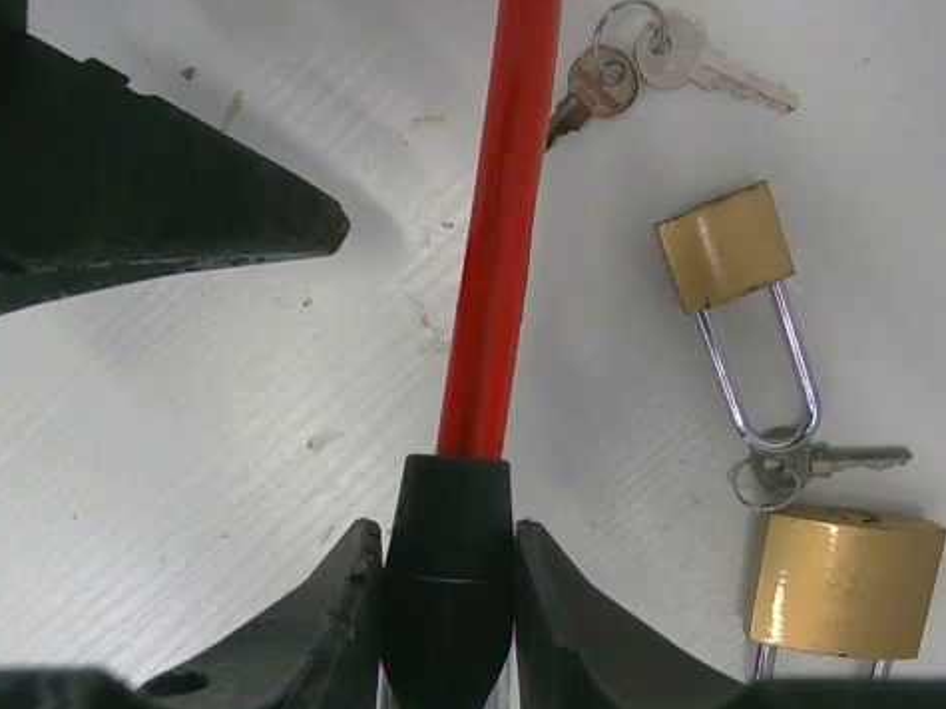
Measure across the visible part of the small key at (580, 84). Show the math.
Actual size ≈ 1.5 cm
Endpoints: (571, 66), (596, 116)
Size in pixels = √((596 − 571)² + (116 − 66)²) = 56 px
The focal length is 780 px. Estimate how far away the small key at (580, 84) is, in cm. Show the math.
Distance from the camera = focal length × actual size ÷ size in pixels = 780 × 1.5 ÷ 56 = 20.9 cm
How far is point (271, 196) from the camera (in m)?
0.175
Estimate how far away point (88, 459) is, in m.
0.250
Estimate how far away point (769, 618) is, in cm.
21.8
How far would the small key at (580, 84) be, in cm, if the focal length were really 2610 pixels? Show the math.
Distance from the camera = focal length × actual size ÷ size in pixels = 2610 × 1.5 ÷ 56 = 69.9 cm
